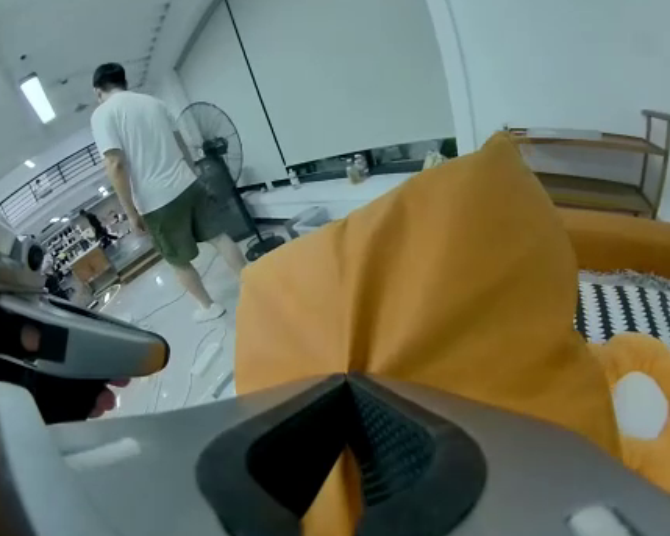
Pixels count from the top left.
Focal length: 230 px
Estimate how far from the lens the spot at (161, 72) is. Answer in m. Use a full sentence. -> The spot at (161, 72) lies at roughly 2.43 m from the camera.
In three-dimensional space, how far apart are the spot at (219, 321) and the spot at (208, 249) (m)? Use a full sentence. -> The actual distance between the spot at (219, 321) and the spot at (208, 249) is close to 1.79 m.
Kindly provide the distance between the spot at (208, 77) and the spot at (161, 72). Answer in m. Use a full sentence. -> The actual distance between the spot at (208, 77) and the spot at (161, 72) is close to 1.18 m.
